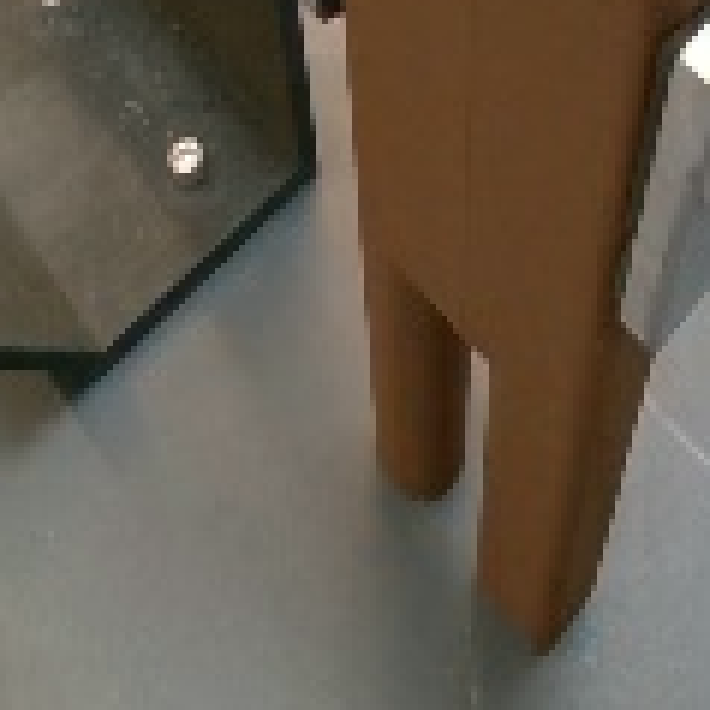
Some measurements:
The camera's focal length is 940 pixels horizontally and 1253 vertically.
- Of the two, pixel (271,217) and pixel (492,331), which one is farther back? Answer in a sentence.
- Pixel (271,217) is more distant.
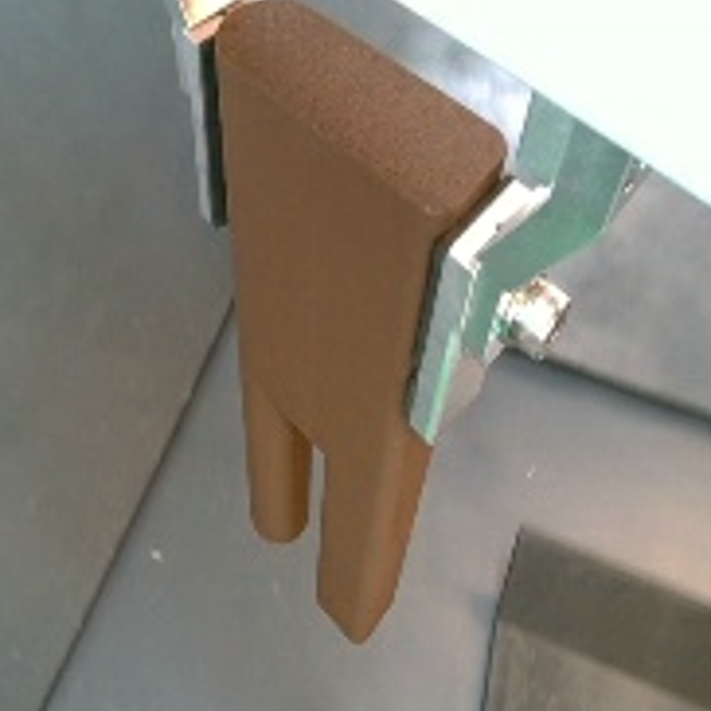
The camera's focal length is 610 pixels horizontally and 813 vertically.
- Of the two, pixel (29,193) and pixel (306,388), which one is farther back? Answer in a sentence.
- Pixel (29,193) is more distant.
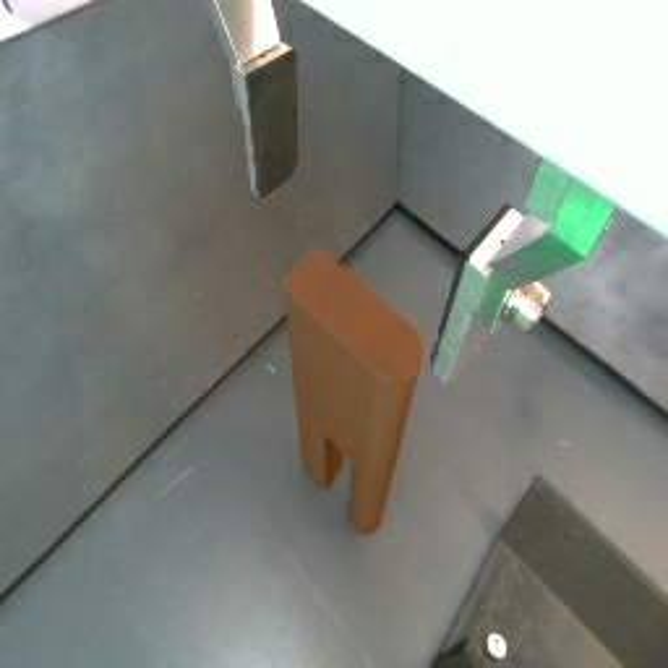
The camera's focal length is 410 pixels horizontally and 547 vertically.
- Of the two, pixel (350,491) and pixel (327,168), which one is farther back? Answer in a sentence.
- Pixel (327,168) is more distant.
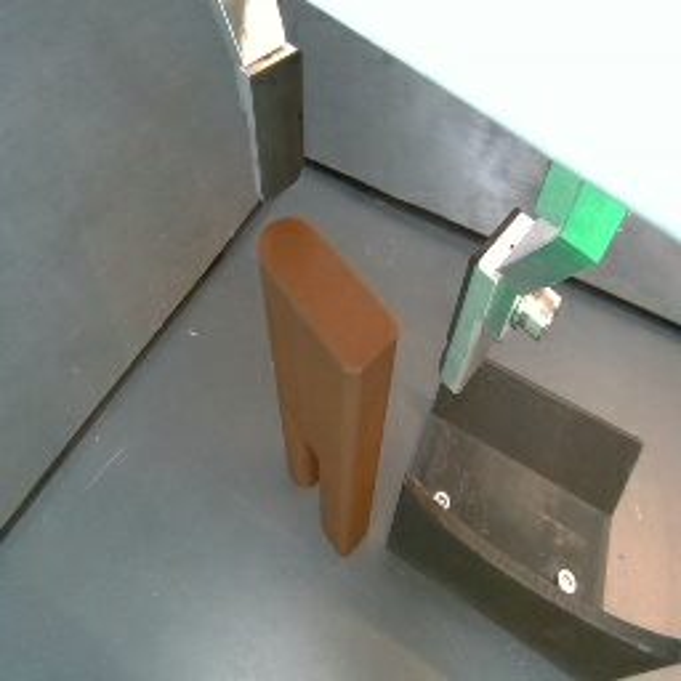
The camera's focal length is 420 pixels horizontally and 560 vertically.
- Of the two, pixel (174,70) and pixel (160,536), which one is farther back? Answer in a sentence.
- Pixel (174,70) is more distant.
